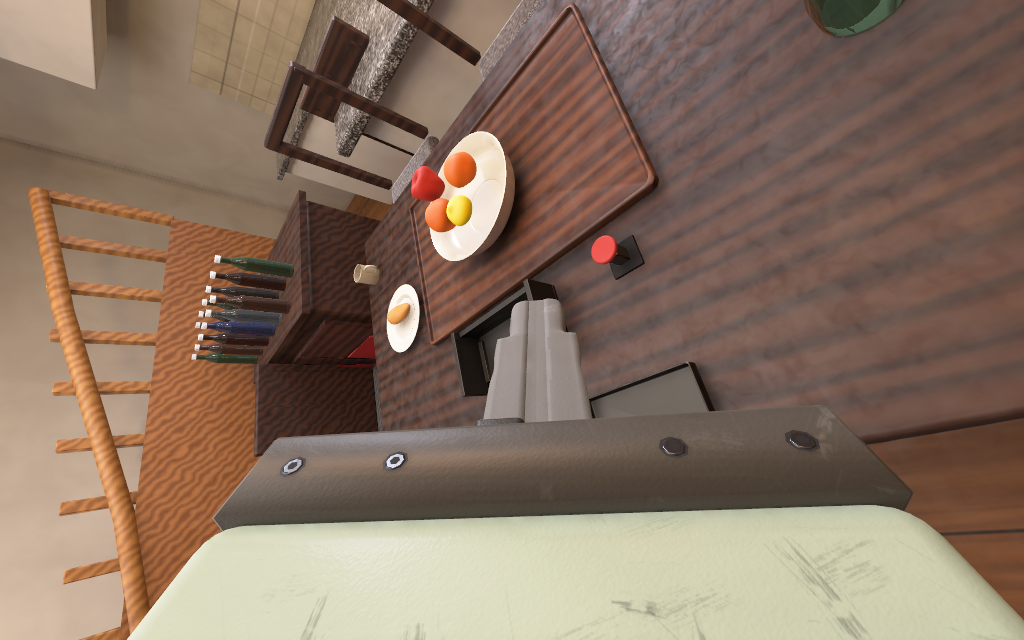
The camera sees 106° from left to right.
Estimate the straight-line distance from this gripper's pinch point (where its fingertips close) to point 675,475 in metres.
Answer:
0.11

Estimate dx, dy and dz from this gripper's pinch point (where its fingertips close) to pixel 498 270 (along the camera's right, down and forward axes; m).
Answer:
(-0.049, -0.139, 0.914)

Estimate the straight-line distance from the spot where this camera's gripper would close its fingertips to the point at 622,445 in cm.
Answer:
9.8

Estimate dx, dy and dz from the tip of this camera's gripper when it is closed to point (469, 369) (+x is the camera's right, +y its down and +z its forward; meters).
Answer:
(-0.127, 0.134, 0.884)

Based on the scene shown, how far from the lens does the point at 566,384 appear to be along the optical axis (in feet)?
0.35

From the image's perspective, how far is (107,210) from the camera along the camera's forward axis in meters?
2.08

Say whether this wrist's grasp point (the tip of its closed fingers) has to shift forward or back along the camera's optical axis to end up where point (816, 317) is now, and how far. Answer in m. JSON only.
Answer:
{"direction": "forward", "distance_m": 0.394}

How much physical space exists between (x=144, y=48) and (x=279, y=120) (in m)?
2.38

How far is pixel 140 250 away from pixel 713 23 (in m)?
2.76

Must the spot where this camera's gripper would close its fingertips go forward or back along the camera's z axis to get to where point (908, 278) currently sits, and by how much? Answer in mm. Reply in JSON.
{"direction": "forward", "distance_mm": 329}

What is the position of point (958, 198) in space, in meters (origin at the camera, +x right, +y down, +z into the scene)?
(0.542, -0.147, 0.468)

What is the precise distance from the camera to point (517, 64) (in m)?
1.12

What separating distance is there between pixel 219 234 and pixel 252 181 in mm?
1747

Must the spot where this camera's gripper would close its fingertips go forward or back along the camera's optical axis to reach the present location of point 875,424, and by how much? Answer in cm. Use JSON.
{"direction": "forward", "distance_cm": 33.9}

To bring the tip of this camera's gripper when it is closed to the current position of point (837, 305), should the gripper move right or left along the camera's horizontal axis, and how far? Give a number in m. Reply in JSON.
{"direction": "right", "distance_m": 0.446}

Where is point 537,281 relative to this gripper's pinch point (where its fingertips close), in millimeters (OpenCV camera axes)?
(48, -90, 729)

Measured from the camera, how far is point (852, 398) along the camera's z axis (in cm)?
52.1

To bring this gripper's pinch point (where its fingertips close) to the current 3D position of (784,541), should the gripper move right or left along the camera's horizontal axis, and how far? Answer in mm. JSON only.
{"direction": "right", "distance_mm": 24}

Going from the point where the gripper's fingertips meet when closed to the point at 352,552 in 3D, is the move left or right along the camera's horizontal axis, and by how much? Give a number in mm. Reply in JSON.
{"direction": "left", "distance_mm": 35}

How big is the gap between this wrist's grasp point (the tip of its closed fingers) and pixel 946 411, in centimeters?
59.6
